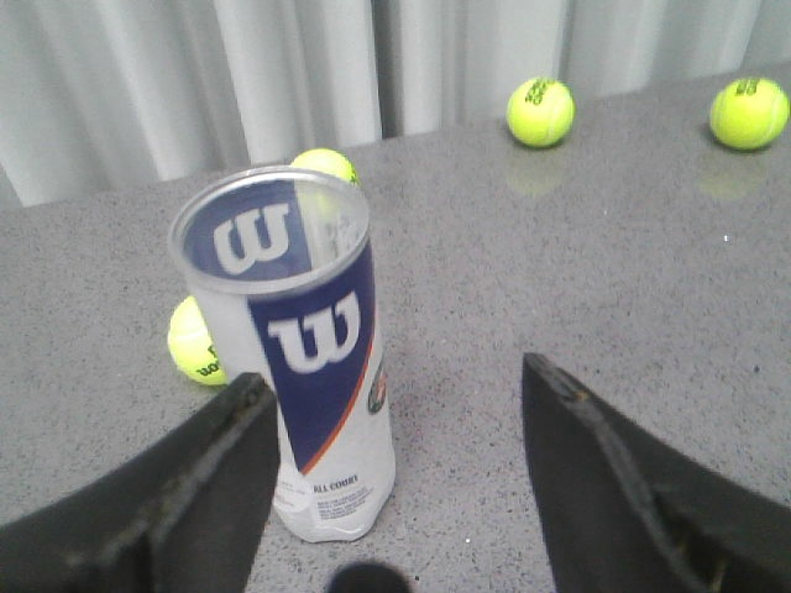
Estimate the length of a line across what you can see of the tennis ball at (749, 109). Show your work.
True span: about 6.7 cm
Edge pixels: (749, 78), (749, 148)
Apparent span = 148 - 78 = 70 px
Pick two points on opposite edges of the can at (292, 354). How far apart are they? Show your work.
True span: about 6.7 cm
Edge pixels: (221, 362), (382, 345)
Apparent span = sqrt((382 - 221)^2 + (362 - 345)^2) = 162 px
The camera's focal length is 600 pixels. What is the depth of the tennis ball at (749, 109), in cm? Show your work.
Depth = focal length * true span / apparent span = 600 * 6.7 / 70 = 57.4 cm
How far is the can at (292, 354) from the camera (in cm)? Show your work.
Depth = focal length * true span / apparent span = 600 * 6.7 / 162 = 24.8 cm
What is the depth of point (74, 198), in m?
0.639
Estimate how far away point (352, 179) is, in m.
0.545
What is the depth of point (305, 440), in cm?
26.9
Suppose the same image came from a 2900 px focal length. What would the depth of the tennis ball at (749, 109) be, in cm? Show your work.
Depth = focal length * true span / apparent span = 2900 * 6.7 / 70 = 277.6 cm
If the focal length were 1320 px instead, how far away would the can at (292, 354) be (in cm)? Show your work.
Depth = focal length * true span / apparent span = 1320 * 6.7 / 162 = 54.6 cm
